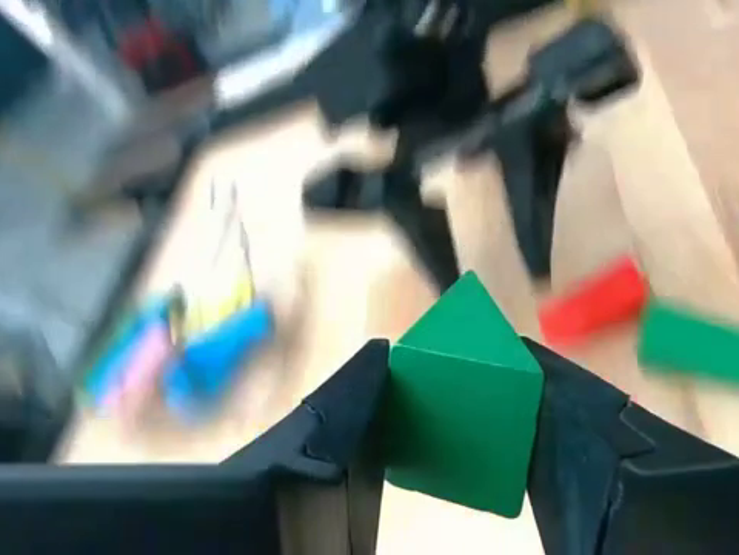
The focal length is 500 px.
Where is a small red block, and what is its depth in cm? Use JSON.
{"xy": [601, 302], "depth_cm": 27.4}
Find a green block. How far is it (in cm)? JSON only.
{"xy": [693, 346], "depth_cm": 24.3}
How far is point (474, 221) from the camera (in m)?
0.379
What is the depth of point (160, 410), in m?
0.409
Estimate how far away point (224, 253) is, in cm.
50.5
